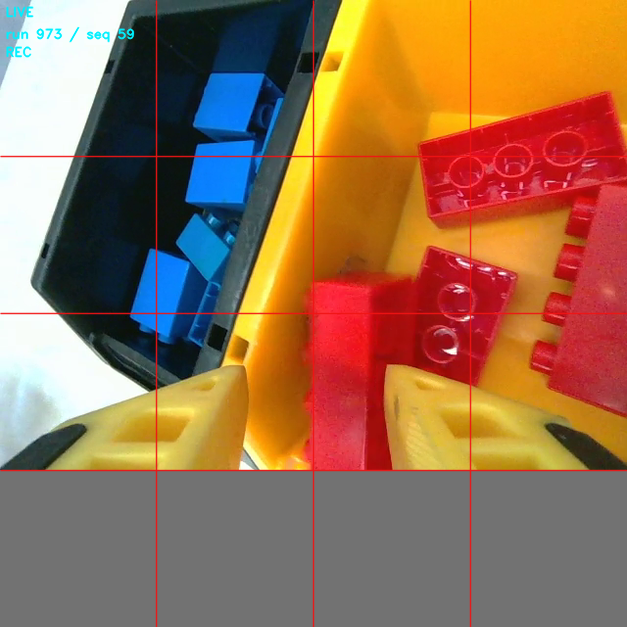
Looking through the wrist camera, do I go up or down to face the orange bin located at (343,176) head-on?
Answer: up
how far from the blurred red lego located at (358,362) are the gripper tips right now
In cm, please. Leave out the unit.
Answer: 1.6
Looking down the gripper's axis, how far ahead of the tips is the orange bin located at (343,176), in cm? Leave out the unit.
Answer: 5.2
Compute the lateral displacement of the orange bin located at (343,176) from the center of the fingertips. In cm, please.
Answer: 0.9 right
